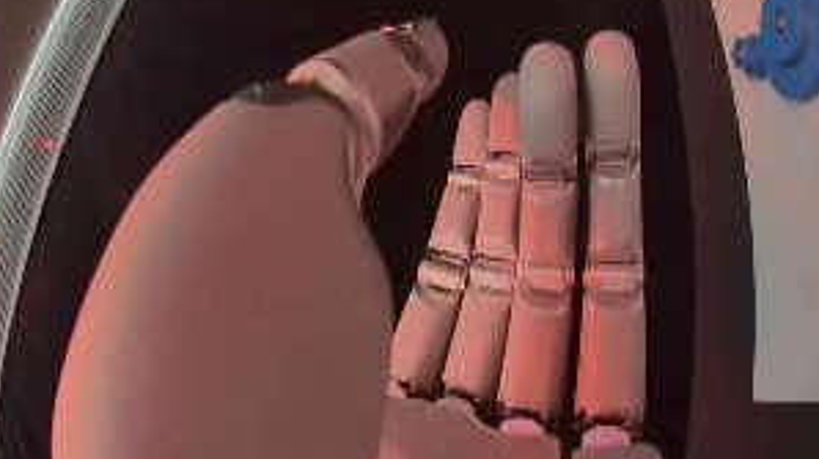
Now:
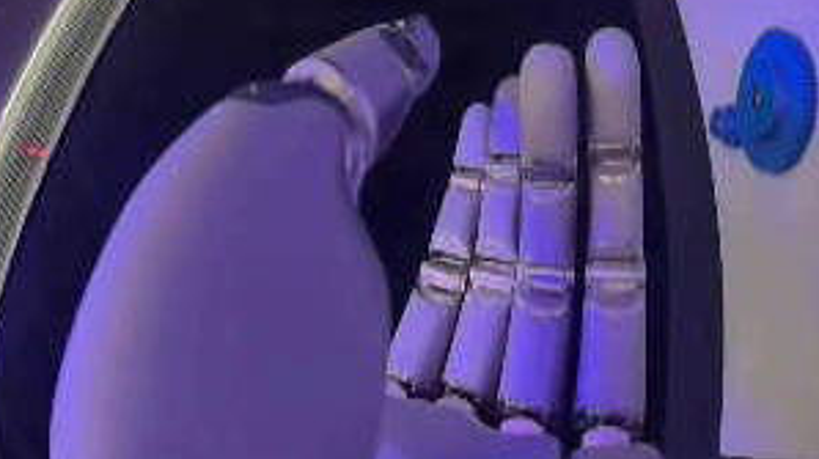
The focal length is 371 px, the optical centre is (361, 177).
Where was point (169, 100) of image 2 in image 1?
[177, 81]
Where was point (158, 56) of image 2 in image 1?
[164, 38]
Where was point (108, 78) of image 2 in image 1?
[115, 65]
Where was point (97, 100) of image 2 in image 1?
[105, 88]
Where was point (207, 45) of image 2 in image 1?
[213, 22]
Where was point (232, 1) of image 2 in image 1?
out of view
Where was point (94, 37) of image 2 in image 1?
[99, 26]
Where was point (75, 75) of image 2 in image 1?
[82, 66]
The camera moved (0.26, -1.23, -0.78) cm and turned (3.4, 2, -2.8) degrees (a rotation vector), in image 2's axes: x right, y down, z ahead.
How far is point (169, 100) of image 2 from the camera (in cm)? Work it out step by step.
Same point in image 1: (177, 81)
Lens distortion: too large to triangulate
Depth ≈ 92.1 cm
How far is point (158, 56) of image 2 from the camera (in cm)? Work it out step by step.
Same point in image 1: (164, 38)
Lens distortion: too large to triangulate
Depth ≈ 100.6 cm
